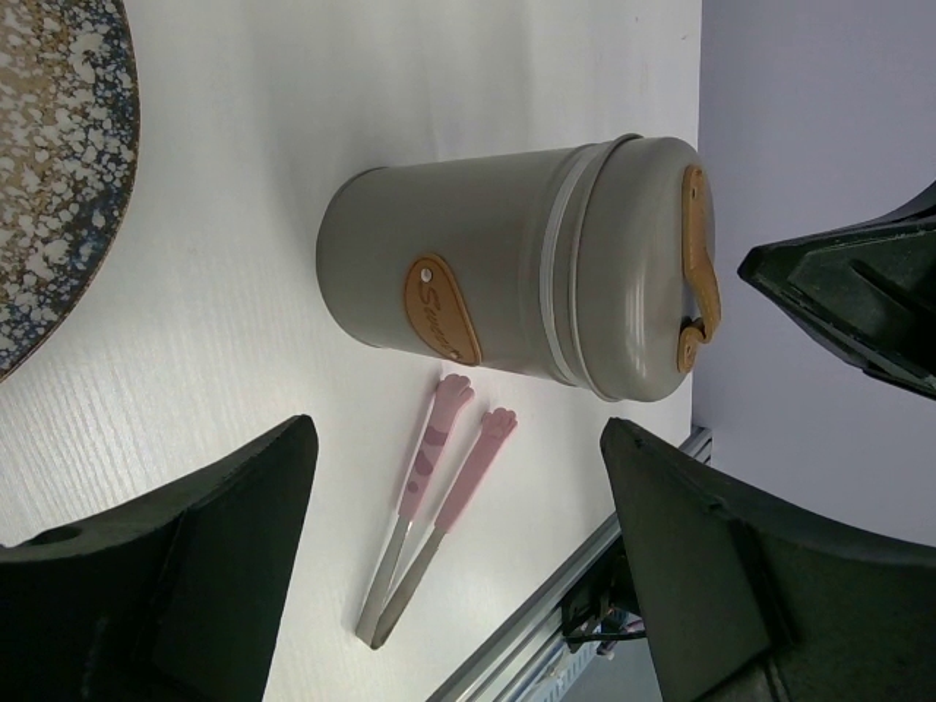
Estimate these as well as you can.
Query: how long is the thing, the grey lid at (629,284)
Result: 97 millimetres
